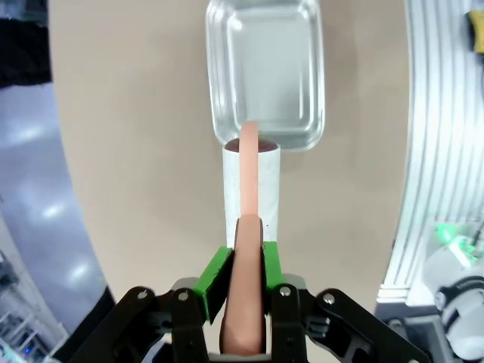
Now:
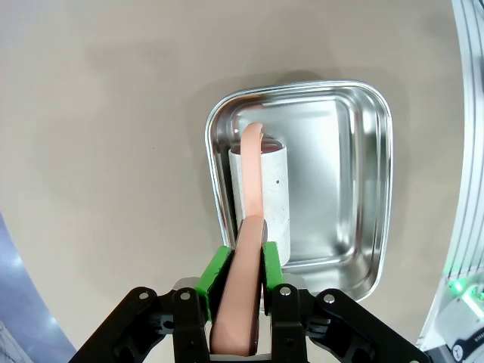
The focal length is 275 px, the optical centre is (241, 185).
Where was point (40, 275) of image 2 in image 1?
[77, 160]
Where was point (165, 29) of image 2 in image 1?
out of view
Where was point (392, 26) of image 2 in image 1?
out of view
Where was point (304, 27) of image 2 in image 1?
out of view
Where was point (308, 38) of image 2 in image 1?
out of view
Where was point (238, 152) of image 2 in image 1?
moved
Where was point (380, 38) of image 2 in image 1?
out of view
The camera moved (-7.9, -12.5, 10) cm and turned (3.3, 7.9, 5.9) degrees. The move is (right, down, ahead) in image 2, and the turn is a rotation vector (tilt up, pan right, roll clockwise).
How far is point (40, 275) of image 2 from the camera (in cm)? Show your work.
Same point in image 1: (77, 160)
Lens distortion: too large to triangulate
Estimated depth ≈ 32.4 cm
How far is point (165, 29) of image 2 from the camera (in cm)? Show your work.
Same point in image 1: out of view, so can't triangulate
Estimated depth ≈ 20.6 cm
